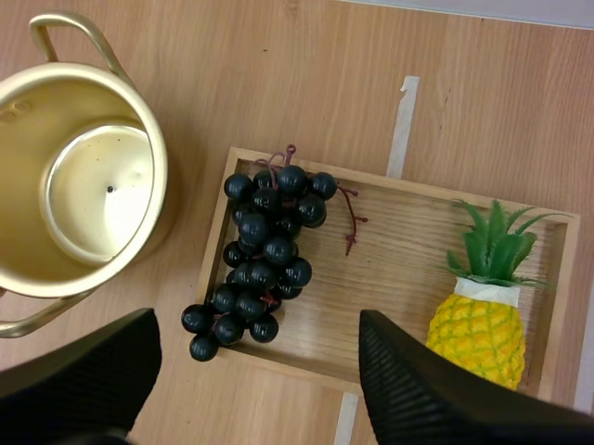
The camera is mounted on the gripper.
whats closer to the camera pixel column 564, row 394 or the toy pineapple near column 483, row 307 the toy pineapple near column 483, row 307
